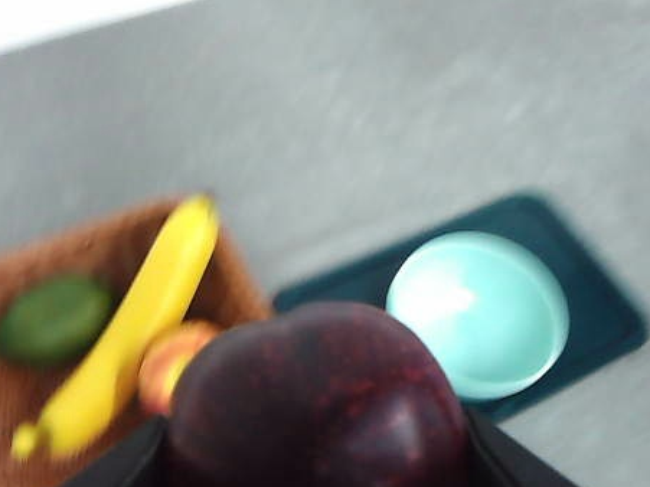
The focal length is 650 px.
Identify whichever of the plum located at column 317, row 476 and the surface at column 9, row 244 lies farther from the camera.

surface at column 9, row 244

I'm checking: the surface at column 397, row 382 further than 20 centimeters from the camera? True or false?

False

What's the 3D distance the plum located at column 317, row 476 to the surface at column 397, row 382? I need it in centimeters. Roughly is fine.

2

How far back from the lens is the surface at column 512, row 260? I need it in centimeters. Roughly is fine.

48

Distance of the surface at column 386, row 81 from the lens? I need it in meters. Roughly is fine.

0.65

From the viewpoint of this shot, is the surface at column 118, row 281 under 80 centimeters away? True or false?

True

